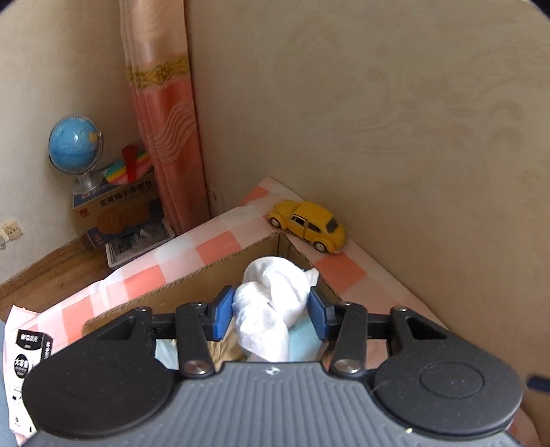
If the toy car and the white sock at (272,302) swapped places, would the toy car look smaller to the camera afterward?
no
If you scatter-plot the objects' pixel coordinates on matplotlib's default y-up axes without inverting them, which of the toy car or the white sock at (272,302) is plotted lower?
the toy car
